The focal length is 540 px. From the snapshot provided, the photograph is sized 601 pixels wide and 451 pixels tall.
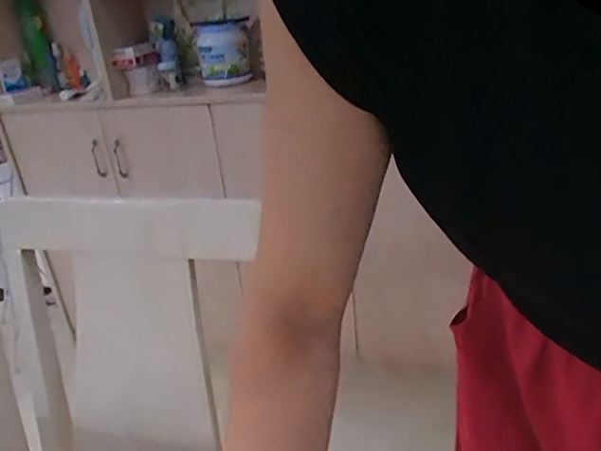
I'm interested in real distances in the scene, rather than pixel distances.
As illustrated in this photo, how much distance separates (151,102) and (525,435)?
4.236 ft

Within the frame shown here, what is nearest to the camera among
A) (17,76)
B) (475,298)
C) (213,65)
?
(475,298)

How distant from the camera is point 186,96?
154.2cm

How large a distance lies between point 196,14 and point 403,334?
98.1cm

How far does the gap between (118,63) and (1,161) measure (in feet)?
2.094

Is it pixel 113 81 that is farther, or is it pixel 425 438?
pixel 113 81

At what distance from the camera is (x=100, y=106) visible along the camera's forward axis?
1.557 meters

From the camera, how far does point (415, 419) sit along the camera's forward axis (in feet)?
4.296

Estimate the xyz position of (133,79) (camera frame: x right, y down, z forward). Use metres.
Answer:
(-0.468, -0.410, 1.515)

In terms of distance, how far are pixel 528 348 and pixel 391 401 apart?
87.6 cm

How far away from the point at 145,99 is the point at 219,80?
0.222 metres

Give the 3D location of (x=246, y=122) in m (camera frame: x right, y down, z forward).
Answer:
(-0.151, -0.290, 1.528)

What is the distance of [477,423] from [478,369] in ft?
0.223

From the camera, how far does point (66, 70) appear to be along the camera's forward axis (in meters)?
1.742

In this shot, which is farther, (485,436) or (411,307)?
(411,307)

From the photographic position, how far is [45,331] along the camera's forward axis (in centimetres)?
75.4

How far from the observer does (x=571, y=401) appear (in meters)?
0.459

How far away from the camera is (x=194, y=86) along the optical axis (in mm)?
1597

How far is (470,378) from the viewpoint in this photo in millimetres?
572

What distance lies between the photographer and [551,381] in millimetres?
468

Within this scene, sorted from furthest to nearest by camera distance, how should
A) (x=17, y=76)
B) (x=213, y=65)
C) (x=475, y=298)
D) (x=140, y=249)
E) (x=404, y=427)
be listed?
(x=17, y=76), (x=213, y=65), (x=404, y=427), (x=140, y=249), (x=475, y=298)

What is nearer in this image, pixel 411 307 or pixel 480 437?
pixel 480 437

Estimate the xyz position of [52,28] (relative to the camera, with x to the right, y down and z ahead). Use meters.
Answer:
(-0.794, -0.630, 1.735)
